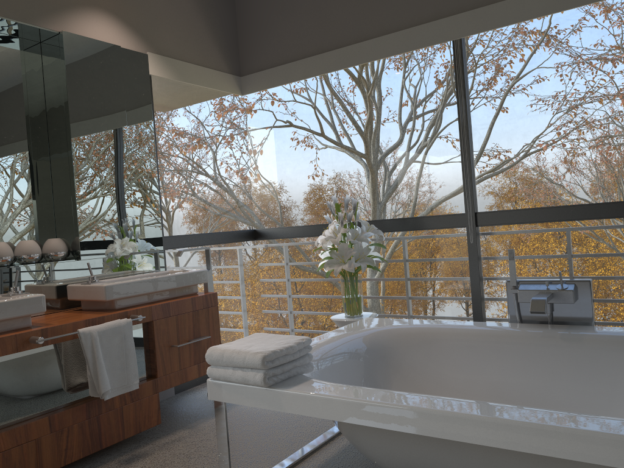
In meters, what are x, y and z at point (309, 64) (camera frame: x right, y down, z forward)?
(-0.02, -1.22, 4.03)

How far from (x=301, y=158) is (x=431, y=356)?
429 cm

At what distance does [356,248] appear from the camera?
3369 millimetres

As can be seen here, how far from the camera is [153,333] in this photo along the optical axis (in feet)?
9.76

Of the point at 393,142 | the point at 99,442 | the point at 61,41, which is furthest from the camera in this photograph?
the point at 393,142

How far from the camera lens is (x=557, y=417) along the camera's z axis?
4.88 ft

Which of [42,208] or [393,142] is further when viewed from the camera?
[393,142]

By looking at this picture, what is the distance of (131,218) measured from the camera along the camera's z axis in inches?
135

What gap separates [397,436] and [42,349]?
1662 mm

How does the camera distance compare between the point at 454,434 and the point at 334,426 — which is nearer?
the point at 454,434

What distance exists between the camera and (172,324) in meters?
3.08

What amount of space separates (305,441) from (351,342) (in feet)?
1.79

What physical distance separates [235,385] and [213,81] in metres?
2.75

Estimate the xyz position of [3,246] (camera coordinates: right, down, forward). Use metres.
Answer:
(-1.62, 0.09, 2.83)

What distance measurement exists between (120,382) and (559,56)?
455 centimetres

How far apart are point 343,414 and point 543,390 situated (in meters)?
1.15

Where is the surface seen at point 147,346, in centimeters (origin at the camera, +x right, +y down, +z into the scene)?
(-91, 65, 299)

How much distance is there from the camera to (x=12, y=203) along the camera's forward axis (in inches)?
120

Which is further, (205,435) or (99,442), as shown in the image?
(205,435)

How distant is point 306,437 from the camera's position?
2770 millimetres

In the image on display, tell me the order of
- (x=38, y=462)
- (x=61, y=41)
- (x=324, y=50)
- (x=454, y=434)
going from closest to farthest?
(x=454, y=434) → (x=38, y=462) → (x=61, y=41) → (x=324, y=50)

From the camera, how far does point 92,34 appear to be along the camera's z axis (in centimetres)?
331

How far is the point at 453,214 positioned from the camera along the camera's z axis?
352cm
